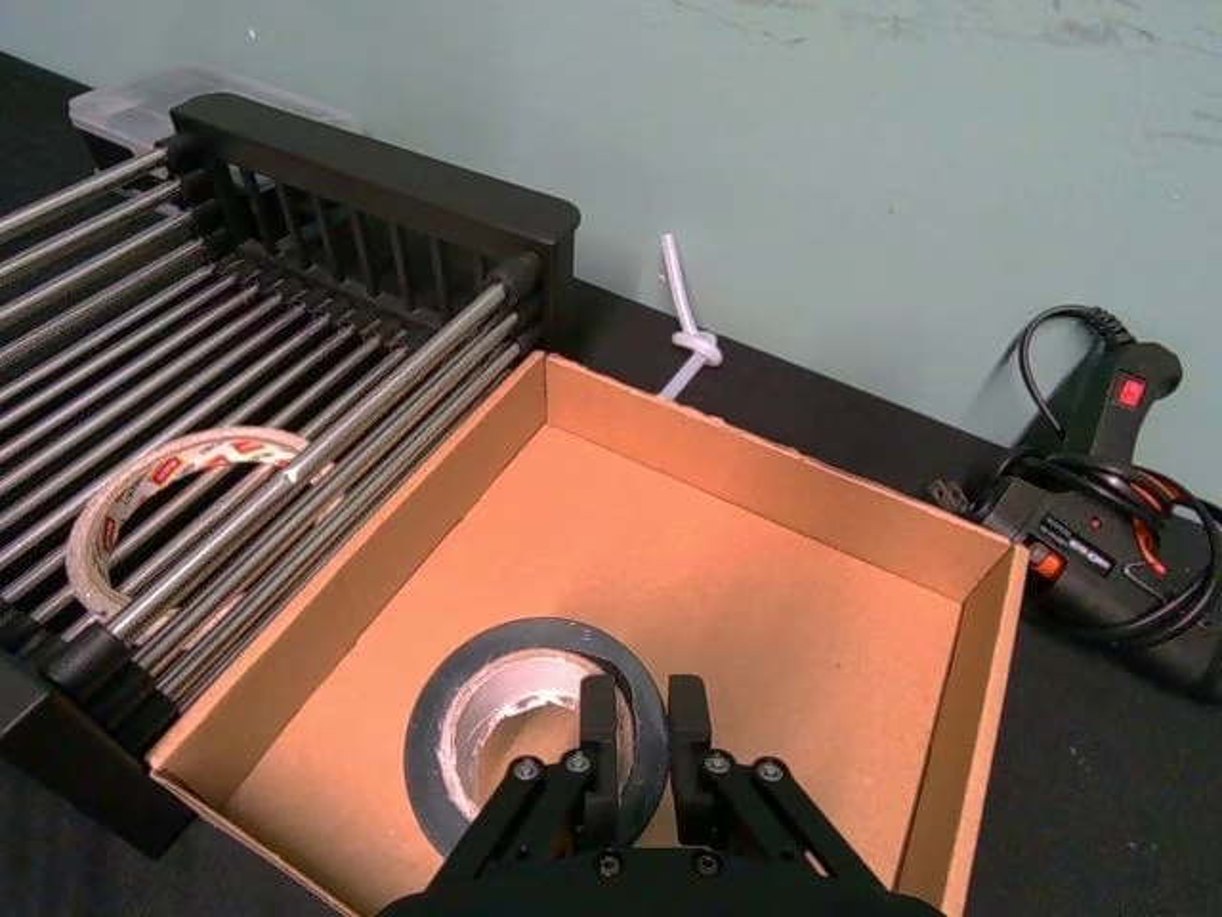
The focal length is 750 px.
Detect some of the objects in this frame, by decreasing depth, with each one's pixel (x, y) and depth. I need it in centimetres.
clear plastic container: [119, 123]; 42.3 cm
metal rod rack: [346, 293]; 37.0 cm
cardboard box: [850, 631]; 27.4 cm
white tape roll: [92, 541]; 25.8 cm

